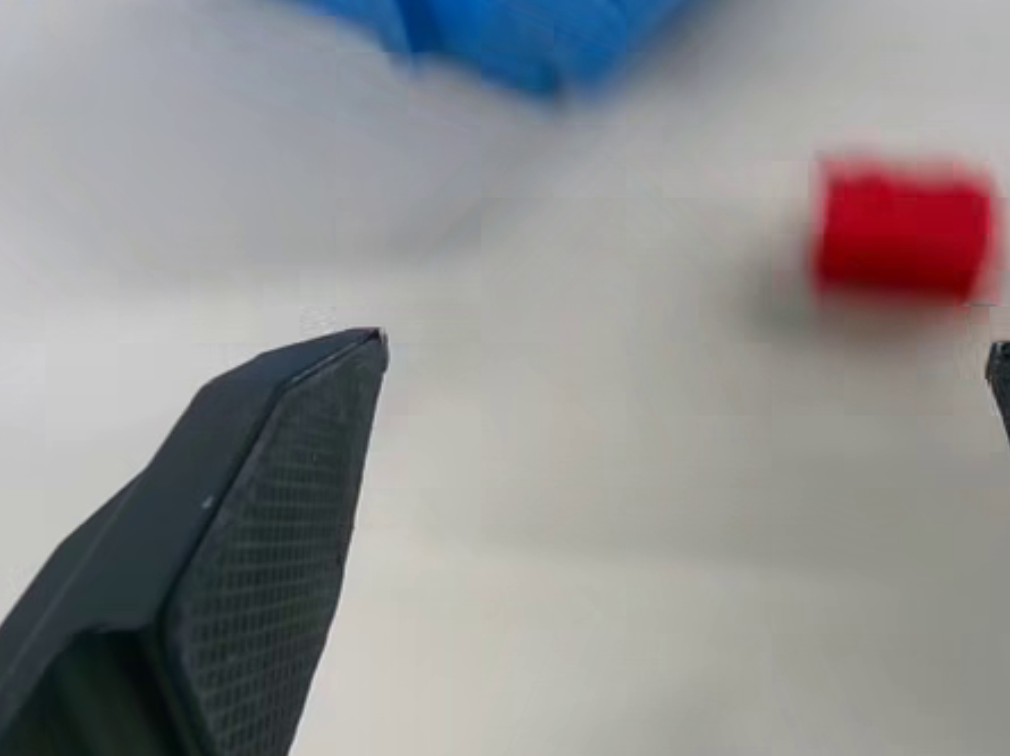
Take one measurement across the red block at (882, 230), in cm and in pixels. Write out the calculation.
Actual size ≈ 3.2 cm
Endpoints: (814, 227), (1003, 236)
Apparent size = sqrt((1003 - 814)^2 + (236 - 227)^2) = 189 px
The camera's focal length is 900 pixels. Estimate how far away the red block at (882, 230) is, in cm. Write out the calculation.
Distance = focal length * actual size / apparent size = 900 * 3.2 / 189 = 15.2 cm
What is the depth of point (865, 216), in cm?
15.9
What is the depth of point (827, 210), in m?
0.16
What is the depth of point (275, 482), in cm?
7.0
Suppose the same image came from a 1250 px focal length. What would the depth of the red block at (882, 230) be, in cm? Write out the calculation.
Distance = focal length * actual size / apparent size = 1250 * 3.2 / 189 = 21.2 cm
